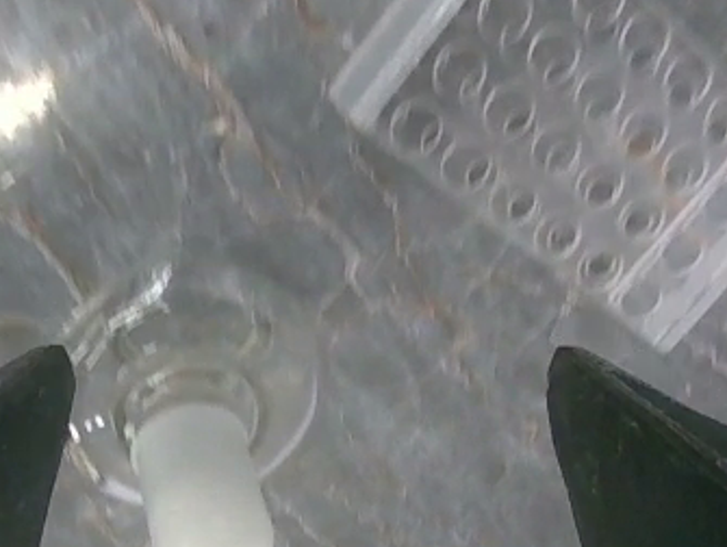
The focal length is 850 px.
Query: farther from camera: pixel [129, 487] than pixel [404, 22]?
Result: Yes.
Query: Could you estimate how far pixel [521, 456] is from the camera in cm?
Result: 33.0 centimetres.
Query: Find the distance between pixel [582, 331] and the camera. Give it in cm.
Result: 31.2 centimetres.
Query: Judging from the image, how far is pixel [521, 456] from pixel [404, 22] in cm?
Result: 17.8 centimetres.
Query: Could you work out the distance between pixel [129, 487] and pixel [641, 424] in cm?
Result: 22.9 centimetres.
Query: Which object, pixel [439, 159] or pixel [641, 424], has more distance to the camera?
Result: Pixel [439, 159].
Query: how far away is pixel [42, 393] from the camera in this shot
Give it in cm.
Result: 13.1 centimetres.
